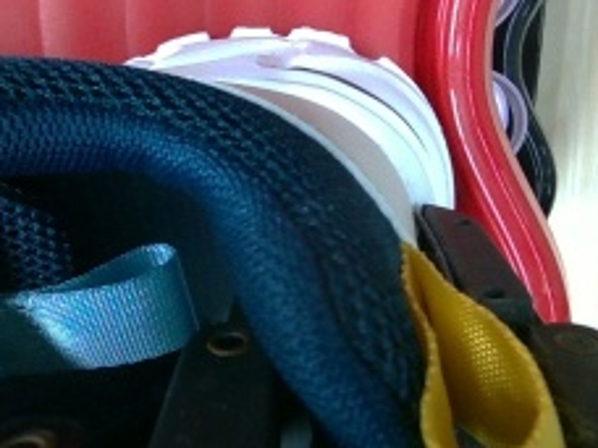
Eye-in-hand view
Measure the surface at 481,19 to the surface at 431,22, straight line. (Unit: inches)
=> That's roughly 0.6 in.
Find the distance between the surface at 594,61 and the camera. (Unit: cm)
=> 40.0 cm or so.
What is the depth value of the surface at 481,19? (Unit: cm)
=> The depth is 14.0 cm.
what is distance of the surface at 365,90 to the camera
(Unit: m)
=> I'd estimate 0.132 m.
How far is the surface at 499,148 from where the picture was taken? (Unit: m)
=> That's 0.144 m.
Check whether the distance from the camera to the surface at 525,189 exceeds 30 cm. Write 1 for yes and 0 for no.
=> 0
